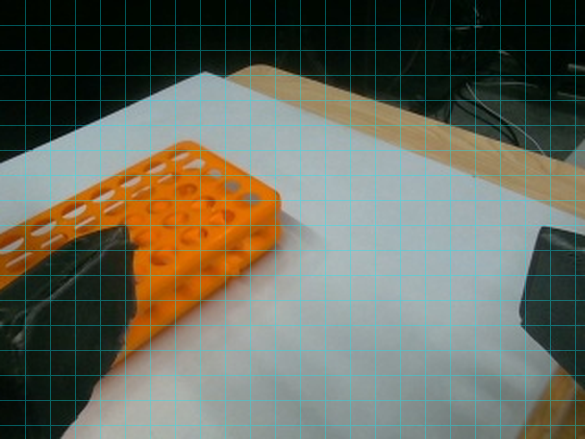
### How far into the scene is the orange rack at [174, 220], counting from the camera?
26.8 cm

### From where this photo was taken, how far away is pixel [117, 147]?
43.4 cm

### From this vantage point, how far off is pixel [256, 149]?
40.7 cm

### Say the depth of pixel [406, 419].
20.8 cm

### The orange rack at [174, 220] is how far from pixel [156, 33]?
101.8 cm

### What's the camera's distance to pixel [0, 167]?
42.4 cm

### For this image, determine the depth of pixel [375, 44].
143.7 cm

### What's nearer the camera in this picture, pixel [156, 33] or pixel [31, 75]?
pixel [31, 75]

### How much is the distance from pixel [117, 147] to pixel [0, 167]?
12.7 cm

